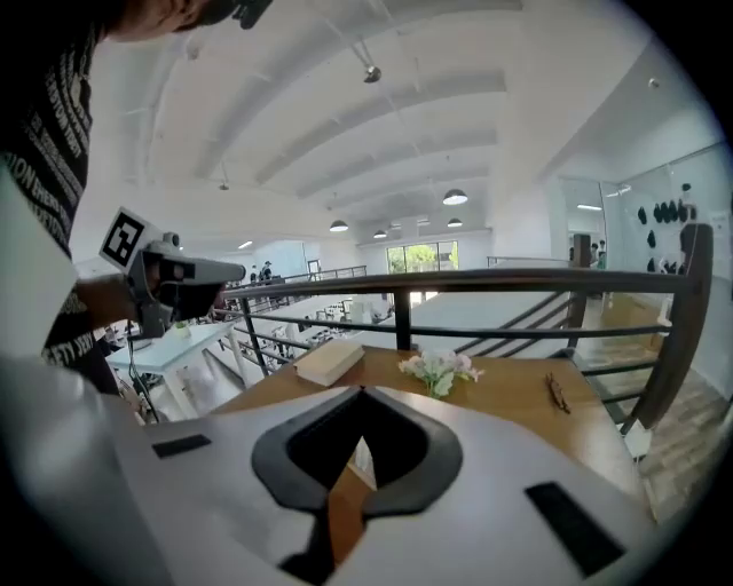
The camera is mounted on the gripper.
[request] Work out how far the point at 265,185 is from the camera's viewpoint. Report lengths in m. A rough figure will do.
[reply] Its depth is about 3.87 m.
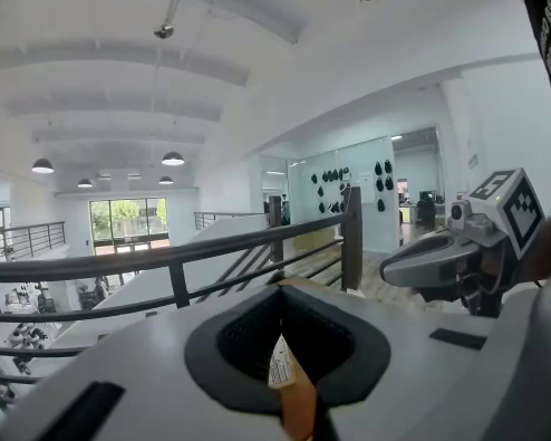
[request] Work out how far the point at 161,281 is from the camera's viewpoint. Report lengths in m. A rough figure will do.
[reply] Its depth is about 1.77 m.
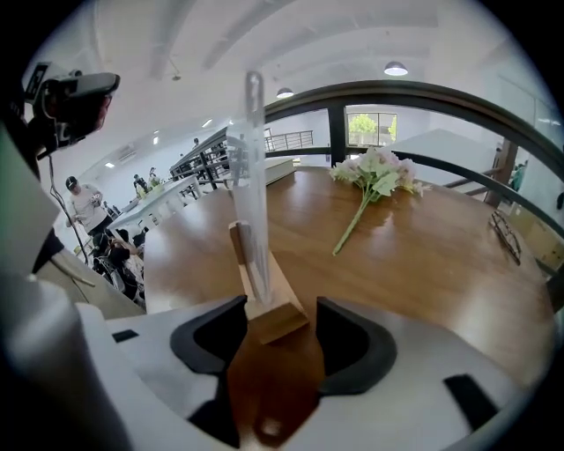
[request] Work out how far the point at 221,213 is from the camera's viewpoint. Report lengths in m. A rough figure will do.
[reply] Its depth is about 0.31 m.
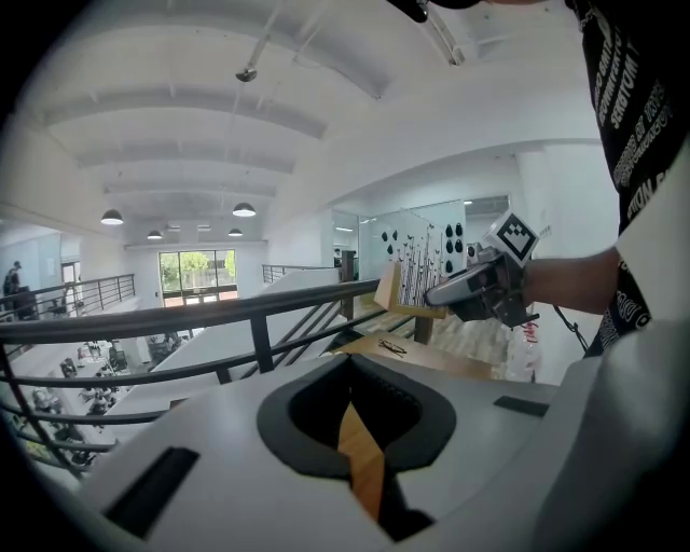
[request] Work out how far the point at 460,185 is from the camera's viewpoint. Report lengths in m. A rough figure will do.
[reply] Its depth is about 2.19 m.
